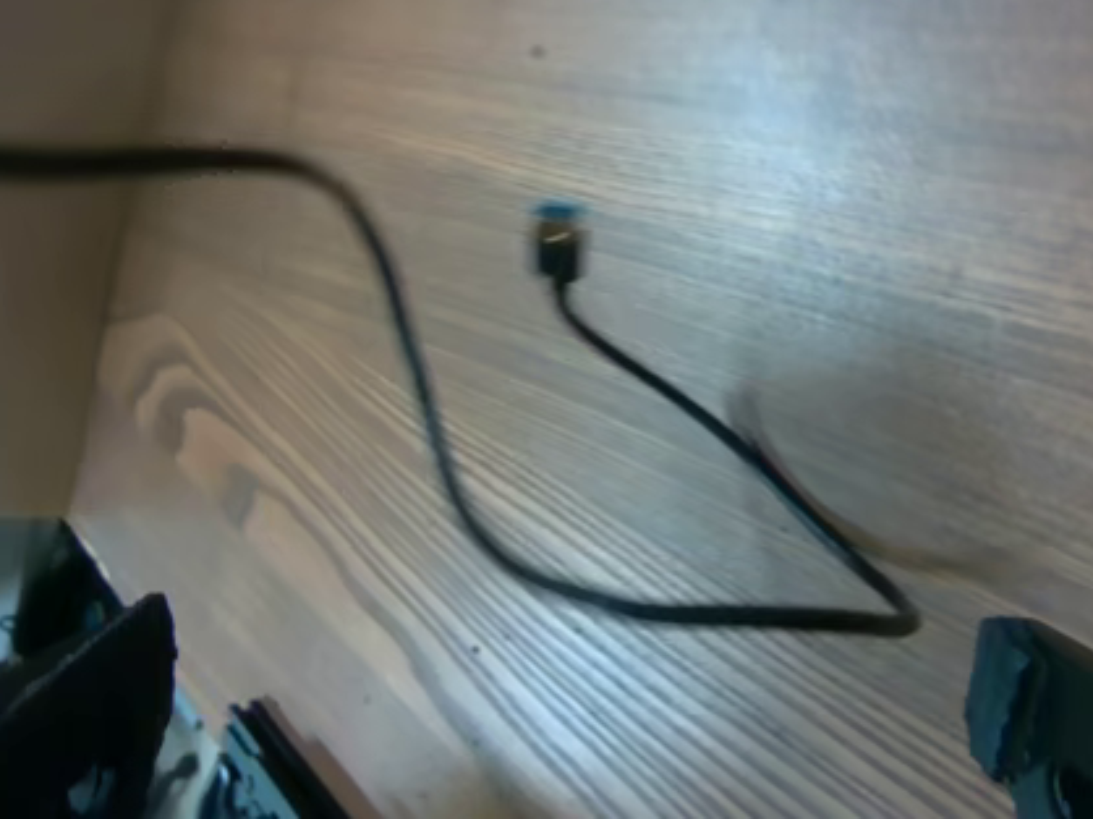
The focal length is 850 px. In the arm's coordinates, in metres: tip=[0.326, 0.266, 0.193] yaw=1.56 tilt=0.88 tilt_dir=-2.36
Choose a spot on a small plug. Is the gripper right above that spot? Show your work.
Small plug: pixel (555, 215)
Where the gripper would land: (1039, 544)
Error right in the picture ≈ -0.194 m
Error up in the picture ≈ 0.137 m
Picture right, in the arm's axes = (cos(yaw), sin(yaw)) = (cos(1.56), sin(1.56)) = (0.011, 1.000)
Picture up, in the arm's axes = (-sin(yaw), cos(yaw)) = (-1.000, 0.011)
Move = error right * picture right + error up * picture up = -0.194 * (0.011, 1.000) + 0.137 * (-1.000, 0.011) = (-0.139, -0.192) m
Target = tip + move = (0.326, 0.266) + (-0.139, -0.192) = (0.187, 0.074) m
Length of the move = sqrt((-0.139)^2 + (-0.192)^2) = 0.237 m
Lined up (within 0.02 m)? 0.237 >= 0.02, so no
